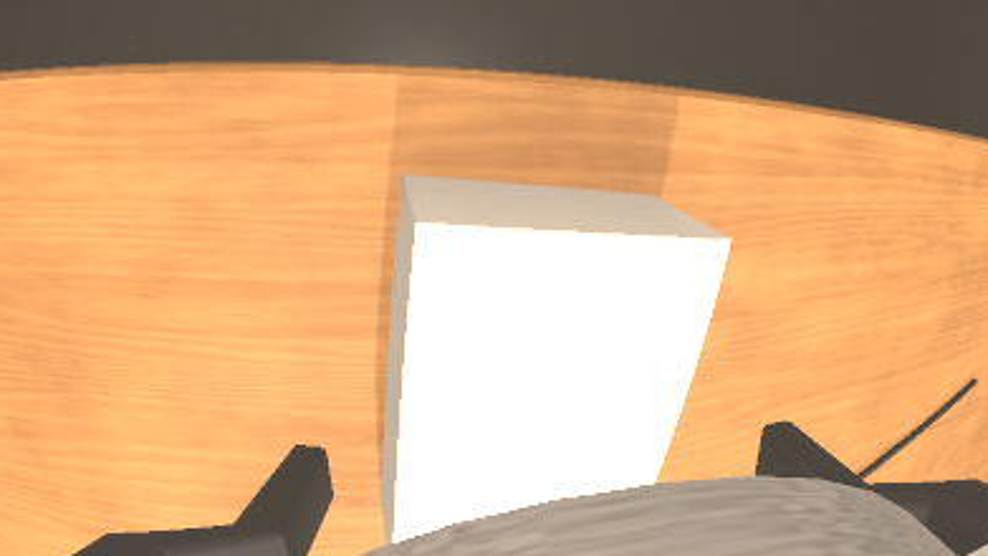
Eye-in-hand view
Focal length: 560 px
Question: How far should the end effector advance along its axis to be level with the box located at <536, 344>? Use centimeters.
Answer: Roughly 3.6 centimeters ahead of the tips.

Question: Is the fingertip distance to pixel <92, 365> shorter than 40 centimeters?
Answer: Yes

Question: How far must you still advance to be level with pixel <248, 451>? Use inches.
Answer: 2.9 inches in the pointing direction.

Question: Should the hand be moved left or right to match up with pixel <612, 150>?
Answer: Right.

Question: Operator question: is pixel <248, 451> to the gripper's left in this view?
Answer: Yes

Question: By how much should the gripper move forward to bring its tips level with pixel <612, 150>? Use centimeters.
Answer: 8.0 centimeters forward.

